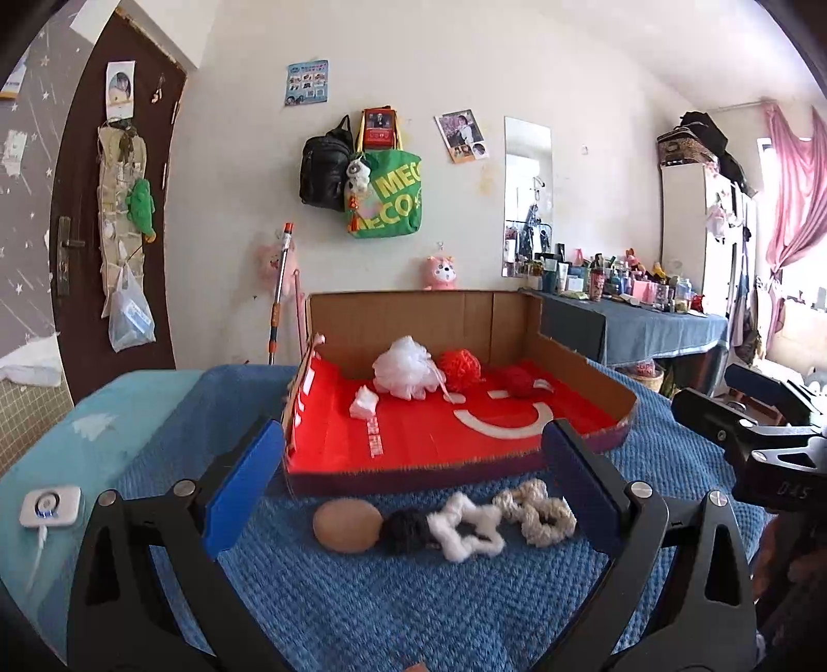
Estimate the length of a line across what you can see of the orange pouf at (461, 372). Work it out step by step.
Physical size ≈ 5.9 cm
Opposite edges: (453, 350), (468, 388)
Size in pixels = √((468 − 453)² + (388 − 350)²) = 41 px
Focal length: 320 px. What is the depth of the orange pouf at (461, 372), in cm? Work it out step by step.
Distance from the camera = focal length × physical size / size in pixels = 320 × 5.9 / 41 = 46.0 cm
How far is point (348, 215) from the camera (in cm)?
124.7
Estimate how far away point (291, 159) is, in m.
1.262
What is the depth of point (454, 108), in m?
1.320
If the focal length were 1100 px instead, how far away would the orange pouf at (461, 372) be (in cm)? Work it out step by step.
Distance from the camera = focal length × physical size / size in pixels = 1100 × 5.9 / 41 = 158.3 cm
